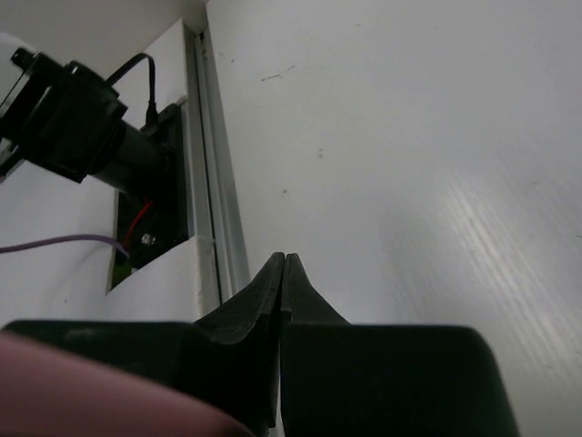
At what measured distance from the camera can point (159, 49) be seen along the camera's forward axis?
529 millimetres

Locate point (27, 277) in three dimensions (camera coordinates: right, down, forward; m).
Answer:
(-0.360, 0.081, 0.468)

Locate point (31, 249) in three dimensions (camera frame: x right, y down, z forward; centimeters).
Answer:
(-37.8, 4.8, 49.8)

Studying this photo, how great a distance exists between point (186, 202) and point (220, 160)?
5.8 centimetres

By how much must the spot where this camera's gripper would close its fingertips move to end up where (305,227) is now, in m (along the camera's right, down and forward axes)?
(0.010, -0.011, 0.107)

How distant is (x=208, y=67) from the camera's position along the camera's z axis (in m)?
0.458

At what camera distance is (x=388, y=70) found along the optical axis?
0.901ft

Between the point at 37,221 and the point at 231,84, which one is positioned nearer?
the point at 231,84

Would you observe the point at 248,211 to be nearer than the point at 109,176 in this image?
Yes

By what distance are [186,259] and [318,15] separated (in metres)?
0.269

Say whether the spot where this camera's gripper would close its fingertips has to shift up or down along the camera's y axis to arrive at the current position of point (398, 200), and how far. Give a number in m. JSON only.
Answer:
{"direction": "up", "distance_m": 0.029}

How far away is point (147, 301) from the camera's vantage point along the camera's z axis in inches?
12.02

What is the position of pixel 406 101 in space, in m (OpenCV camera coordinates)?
(0.077, -0.081, 0.253)

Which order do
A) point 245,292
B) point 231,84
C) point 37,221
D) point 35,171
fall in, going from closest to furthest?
point 245,292
point 231,84
point 37,221
point 35,171

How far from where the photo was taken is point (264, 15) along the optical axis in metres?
0.417

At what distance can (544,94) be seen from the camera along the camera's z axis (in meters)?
0.202

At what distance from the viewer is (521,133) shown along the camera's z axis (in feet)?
0.656

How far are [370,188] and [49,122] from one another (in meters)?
0.240

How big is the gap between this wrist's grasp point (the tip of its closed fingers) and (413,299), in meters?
0.086

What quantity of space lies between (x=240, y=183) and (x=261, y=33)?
20.1cm

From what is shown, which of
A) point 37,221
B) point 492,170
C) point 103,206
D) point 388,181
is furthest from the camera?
point 37,221

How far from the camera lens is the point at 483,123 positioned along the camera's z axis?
21.5 centimetres

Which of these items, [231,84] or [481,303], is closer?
[481,303]

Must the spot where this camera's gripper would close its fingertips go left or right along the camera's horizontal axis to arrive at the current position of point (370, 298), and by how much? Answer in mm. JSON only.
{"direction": "right", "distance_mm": 48}

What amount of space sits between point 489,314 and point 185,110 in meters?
0.371

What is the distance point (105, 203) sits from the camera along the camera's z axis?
43.1cm

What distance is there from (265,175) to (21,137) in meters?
0.180
